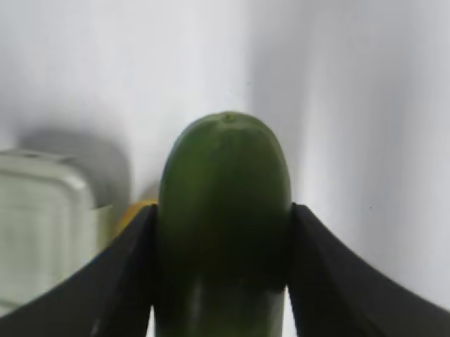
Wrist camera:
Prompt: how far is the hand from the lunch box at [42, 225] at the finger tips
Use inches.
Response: 6.8 inches.

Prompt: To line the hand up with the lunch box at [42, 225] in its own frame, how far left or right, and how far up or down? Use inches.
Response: 4.8 inches to the left, 2.7 inches down.

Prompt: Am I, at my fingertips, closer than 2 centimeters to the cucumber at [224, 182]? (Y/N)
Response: N

